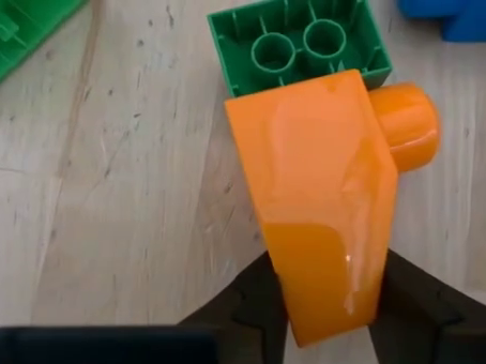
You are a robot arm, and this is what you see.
With y measured upward from the image's bottom edge, is the y of the green brick near 299,43 greater than the y of the orange brick near 324,203? Yes
Does dragging the orange brick near 324,203 rightward take it away from the middle of the image? Yes
To shove the orange brick near 324,203 toward the middle of the image, which side of it do you press on, left or right? Right
